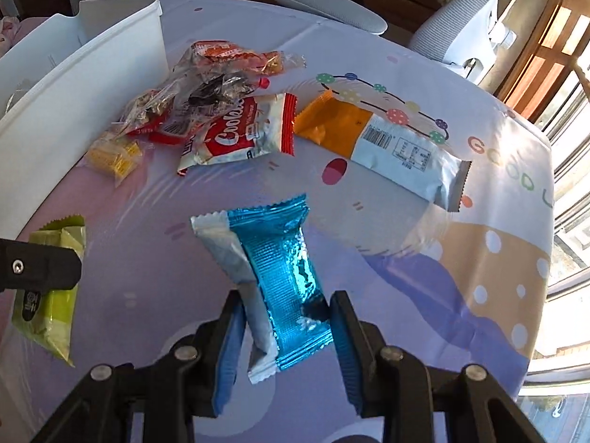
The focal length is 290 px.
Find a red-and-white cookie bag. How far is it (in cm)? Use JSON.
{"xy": [239, 134], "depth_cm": 18.2}
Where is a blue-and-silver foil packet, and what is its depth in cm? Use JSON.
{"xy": [282, 276], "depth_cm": 10.7}
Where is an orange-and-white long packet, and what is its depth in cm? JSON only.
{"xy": [381, 139], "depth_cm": 18.7}
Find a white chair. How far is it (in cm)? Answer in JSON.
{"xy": [463, 11], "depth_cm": 26.1}
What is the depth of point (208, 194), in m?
0.188
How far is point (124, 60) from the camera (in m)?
0.182
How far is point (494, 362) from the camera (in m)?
0.137
